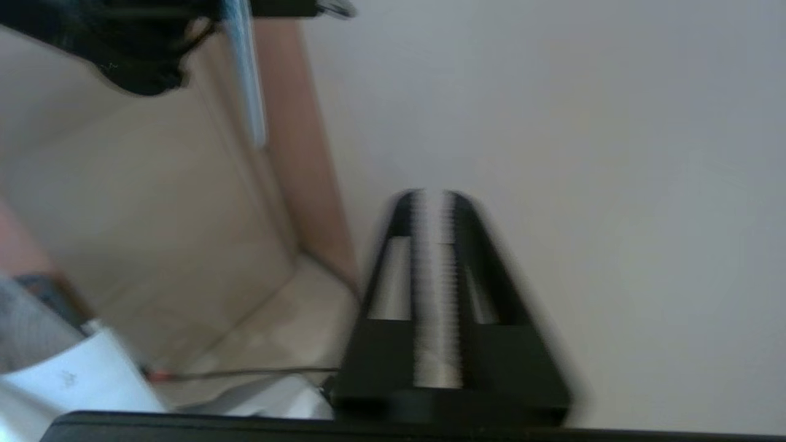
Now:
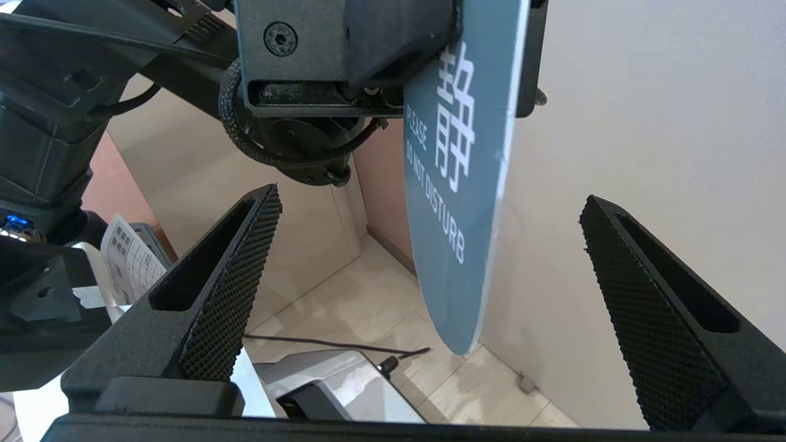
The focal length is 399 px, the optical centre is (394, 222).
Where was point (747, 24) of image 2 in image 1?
[595, 37]
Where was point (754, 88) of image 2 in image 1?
[611, 90]
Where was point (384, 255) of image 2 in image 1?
[318, 271]
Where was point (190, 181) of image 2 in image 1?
[92, 220]
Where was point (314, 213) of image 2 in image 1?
[239, 238]
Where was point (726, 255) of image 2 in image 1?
[614, 235]
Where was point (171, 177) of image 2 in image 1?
[69, 218]
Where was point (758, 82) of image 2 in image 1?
[612, 85]
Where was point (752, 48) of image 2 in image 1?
[603, 57]
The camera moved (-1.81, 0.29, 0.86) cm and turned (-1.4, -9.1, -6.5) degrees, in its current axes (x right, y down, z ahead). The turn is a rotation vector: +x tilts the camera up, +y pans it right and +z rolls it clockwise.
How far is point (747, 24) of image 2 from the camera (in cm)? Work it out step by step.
Match in image 1: (595, 37)
Lens distortion: small
Without the rotation = (595, 37) rotated by (1.4, 9.1, 6.5) degrees = (709, 35)
Shift in x = 709 − 747 = -38 px
Pixels from centre = 709 − 394 = 315 px
Depth = (focal length × move right − pixels from centre × move ahead) ÷ shift = (399 × (-1.81) − 315 × 0.86) ÷ (-38) = (-722.19 − 270.9) ÷ (-38) = -993.09 ÷ (-38) = 26.1 cm
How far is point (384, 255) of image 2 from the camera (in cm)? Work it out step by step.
Match in image 1: (318, 271)
Lens distortion: small
Without the rotation = (318, 271) rotated by (1.4, 9.1, 6.5) degrees = (378, 255)
Shift in x = 378 − 384 = -6 px, too small to triangulate
Estimated depth ≈ 114.3 cm
